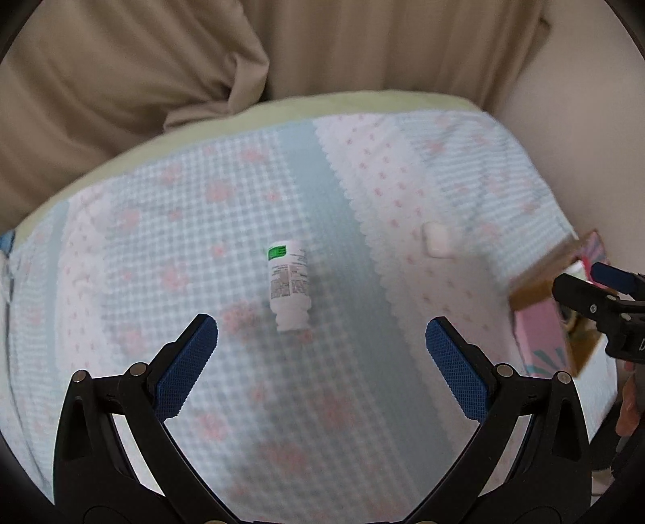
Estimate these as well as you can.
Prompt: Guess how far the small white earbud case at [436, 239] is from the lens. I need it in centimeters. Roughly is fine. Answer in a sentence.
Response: The small white earbud case at [436, 239] lies at roughly 34 centimeters from the camera.

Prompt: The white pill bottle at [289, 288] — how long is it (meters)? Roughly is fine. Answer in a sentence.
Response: The physical length of the white pill bottle at [289, 288] comes to roughly 0.11 meters.

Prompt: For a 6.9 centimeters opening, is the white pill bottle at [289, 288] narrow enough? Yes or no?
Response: Yes.

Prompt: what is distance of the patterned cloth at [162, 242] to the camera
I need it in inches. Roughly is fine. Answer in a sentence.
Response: The camera sees the patterned cloth at [162, 242] at a depth of 12 inches.

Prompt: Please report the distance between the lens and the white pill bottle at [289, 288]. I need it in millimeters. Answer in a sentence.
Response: Relative to the camera, the white pill bottle at [289, 288] sits at a depth of 277 millimeters.

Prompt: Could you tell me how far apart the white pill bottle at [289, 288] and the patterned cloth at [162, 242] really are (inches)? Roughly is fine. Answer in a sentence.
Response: In the real scene, the white pill bottle at [289, 288] and the patterned cloth at [162, 242] are separated by 8 inches, point to point.

